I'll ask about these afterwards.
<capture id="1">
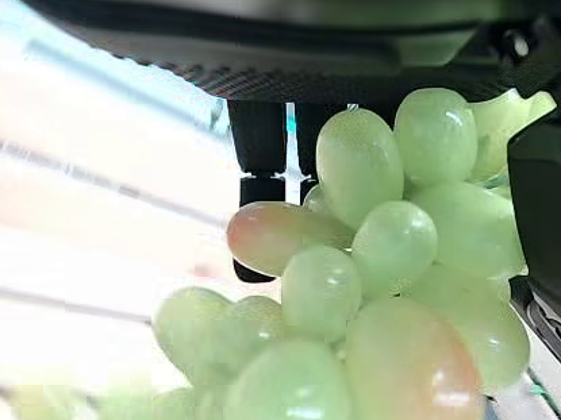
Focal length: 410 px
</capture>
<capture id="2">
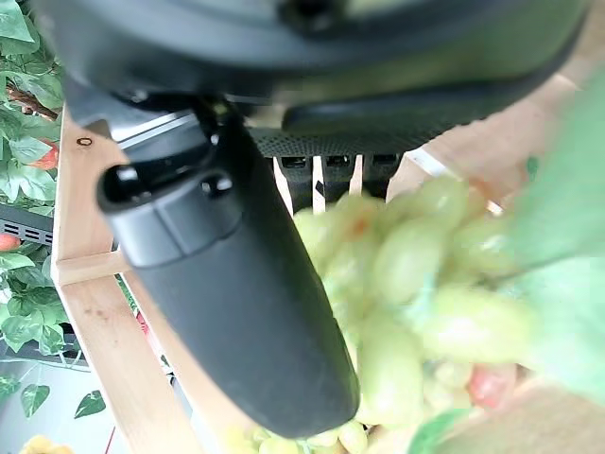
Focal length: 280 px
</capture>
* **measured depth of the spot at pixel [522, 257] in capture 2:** 8.7 centimeters.
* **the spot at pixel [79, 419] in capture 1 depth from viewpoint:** 23.5 centimeters.
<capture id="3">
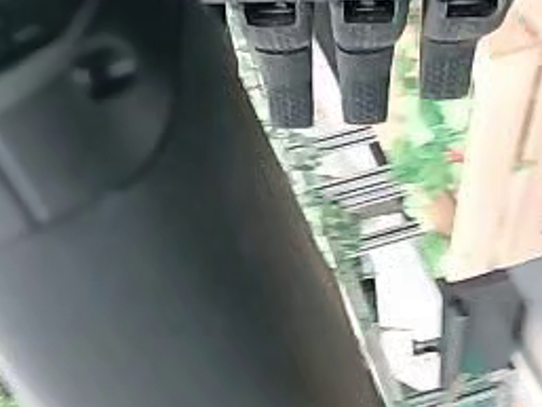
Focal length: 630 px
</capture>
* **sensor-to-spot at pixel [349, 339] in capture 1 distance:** 7.6 centimeters.
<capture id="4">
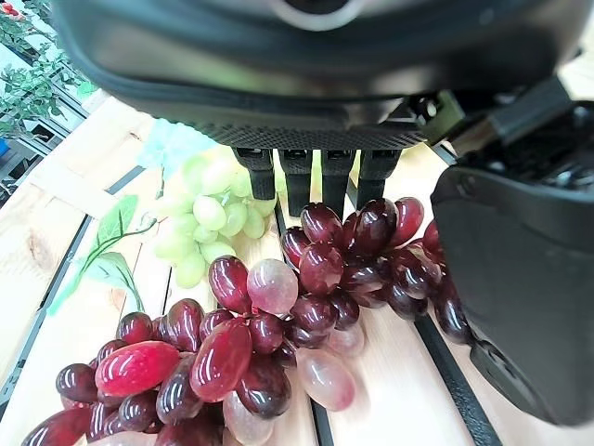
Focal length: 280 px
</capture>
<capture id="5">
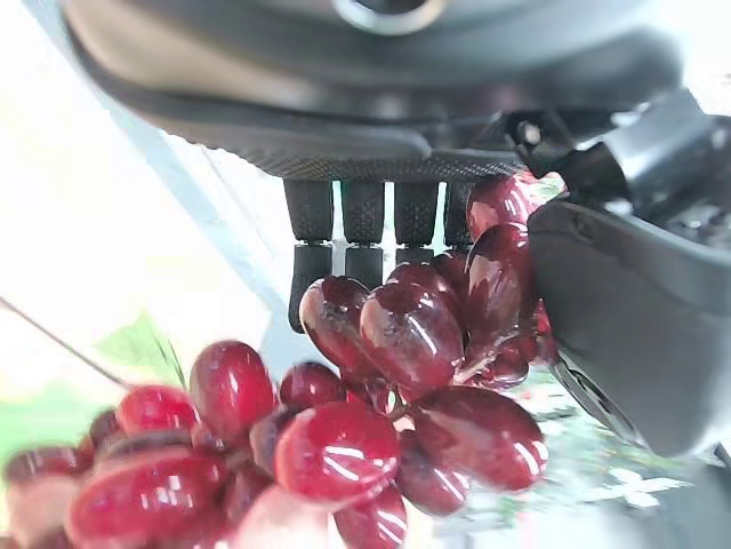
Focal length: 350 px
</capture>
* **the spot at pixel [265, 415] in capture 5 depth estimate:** 6.4 centimeters.
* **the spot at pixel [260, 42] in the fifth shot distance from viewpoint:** 3.8 centimeters.
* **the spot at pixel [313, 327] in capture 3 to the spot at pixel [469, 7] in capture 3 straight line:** 9.2 centimeters.
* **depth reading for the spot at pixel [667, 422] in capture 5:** 7.0 centimeters.
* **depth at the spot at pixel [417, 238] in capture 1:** 7.4 centimeters.
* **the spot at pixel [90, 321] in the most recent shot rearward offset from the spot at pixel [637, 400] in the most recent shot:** 22.8 centimeters.
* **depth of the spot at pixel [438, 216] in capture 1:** 8.1 centimeters.
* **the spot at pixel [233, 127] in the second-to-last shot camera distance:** 7.6 centimeters.
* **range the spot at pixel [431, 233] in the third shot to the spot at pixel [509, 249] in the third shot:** 12.9 centimeters.
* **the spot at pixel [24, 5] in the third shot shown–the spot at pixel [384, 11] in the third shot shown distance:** 10.5 centimeters.
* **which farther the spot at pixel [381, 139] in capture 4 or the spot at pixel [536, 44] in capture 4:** The spot at pixel [381, 139] in capture 4.
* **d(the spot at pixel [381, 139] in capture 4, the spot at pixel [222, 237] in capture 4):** 17.4 centimeters.
